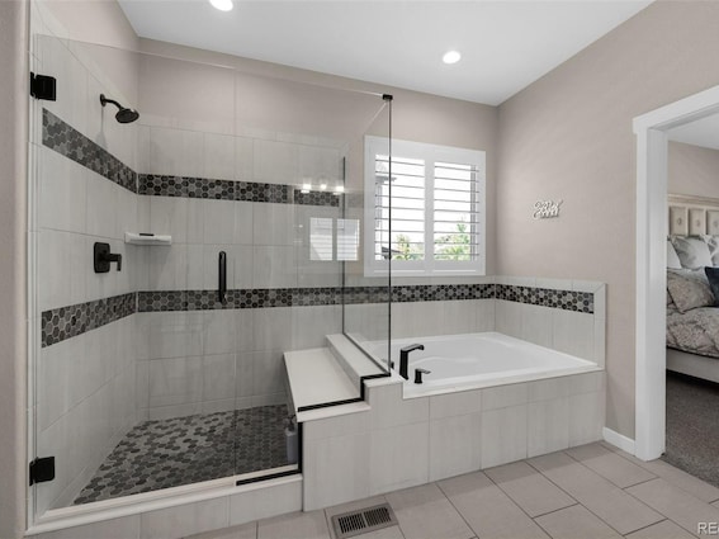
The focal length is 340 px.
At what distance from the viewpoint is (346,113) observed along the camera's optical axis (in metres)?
2.23

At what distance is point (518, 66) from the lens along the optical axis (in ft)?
8.54

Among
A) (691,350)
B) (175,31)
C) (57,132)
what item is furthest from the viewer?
(691,350)

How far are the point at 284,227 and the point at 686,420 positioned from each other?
10.6 feet

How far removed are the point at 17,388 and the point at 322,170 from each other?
179cm

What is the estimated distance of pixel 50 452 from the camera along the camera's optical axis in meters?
1.48

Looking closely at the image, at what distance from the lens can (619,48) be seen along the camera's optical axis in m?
2.11

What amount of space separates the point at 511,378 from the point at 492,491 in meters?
0.62

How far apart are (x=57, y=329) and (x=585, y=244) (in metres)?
3.04

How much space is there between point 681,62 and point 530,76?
3.64ft

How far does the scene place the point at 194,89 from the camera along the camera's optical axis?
228 cm

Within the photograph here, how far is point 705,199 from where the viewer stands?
13.8ft

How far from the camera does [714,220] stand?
13.9 feet

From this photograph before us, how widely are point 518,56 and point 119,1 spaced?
263 centimetres

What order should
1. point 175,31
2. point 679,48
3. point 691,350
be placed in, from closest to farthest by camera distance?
point 679,48, point 175,31, point 691,350

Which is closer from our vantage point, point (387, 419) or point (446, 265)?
point (387, 419)

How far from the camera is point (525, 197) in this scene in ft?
9.51

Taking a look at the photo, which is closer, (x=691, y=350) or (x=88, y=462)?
(x=88, y=462)

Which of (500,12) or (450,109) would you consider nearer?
(500,12)

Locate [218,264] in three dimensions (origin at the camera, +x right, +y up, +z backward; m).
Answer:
(-0.80, 0.03, -1.99)

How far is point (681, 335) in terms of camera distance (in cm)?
314

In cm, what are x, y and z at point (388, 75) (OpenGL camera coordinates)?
(25, 158, -278)

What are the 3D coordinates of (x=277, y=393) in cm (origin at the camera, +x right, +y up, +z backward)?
(-50, -76, -211)
